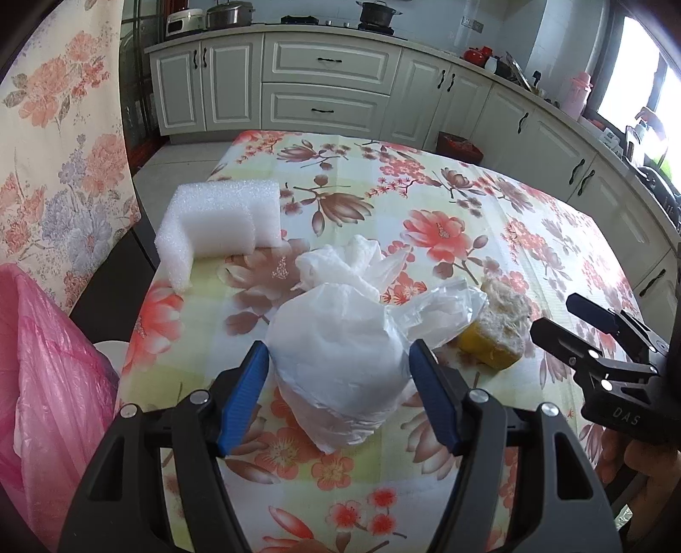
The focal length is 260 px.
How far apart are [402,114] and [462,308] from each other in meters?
1.560

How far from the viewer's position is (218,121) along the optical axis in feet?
4.264

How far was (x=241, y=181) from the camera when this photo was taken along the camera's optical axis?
176mm

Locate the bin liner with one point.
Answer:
(46, 362)

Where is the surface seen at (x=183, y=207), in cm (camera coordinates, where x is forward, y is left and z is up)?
(15.5, 10.8, 5.0)

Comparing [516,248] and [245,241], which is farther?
[516,248]

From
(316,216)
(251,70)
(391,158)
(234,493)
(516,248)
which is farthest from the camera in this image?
(251,70)

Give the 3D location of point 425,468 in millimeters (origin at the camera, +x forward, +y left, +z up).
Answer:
(127, -55, -119)

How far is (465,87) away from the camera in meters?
1.089

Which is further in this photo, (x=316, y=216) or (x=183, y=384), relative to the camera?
(x=316, y=216)

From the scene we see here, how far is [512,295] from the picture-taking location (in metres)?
0.178

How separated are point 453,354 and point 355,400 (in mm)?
106

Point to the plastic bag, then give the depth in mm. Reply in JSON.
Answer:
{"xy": [340, 362], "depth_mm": 103}

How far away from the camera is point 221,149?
1.380m

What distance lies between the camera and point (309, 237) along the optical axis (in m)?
0.221

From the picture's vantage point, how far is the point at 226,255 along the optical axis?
0.196 m

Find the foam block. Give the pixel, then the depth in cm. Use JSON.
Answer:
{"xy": [221, 221], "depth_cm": 16.7}

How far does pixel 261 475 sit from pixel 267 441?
2.2 centimetres

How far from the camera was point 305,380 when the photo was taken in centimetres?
10.5

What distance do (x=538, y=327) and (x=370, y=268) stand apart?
0.117 meters
